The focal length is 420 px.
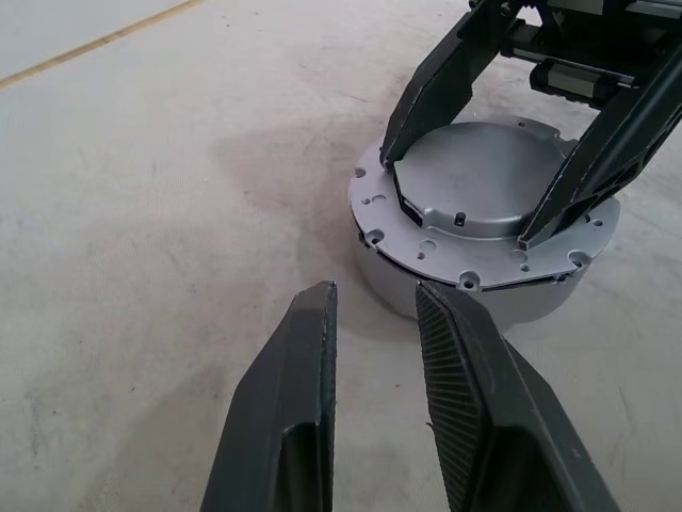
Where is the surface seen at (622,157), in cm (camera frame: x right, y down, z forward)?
(8.4, -2.9, 12.4)

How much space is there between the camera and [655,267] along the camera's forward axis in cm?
20.4

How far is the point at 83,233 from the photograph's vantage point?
7.76 inches

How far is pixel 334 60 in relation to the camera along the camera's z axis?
293 mm

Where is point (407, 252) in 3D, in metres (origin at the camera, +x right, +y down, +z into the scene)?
(0.023, -0.001, 0.147)

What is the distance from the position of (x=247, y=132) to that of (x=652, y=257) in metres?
0.225

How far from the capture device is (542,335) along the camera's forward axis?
0.177 m

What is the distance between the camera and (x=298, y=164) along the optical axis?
0.231 metres

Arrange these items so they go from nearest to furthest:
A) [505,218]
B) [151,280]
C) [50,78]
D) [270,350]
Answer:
1. [270,350]
2. [505,218]
3. [151,280]
4. [50,78]

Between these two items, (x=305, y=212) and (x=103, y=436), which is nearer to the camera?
(x=103, y=436)

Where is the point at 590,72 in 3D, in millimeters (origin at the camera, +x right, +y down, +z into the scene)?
(90, -66, 150)

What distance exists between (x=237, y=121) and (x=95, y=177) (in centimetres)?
8.4

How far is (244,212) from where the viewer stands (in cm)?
21.0

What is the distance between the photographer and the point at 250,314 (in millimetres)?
178

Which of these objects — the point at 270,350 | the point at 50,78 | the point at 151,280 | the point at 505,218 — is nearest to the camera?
the point at 270,350

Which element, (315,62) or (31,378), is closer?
(31,378)

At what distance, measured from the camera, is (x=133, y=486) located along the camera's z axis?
0.449 feet

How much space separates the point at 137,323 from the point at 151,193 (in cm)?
7.4

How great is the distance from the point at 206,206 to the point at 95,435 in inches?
4.40

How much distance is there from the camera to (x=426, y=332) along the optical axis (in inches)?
3.57

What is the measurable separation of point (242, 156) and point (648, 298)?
21.5 centimetres

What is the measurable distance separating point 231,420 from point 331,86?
253mm

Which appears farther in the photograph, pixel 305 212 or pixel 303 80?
pixel 303 80
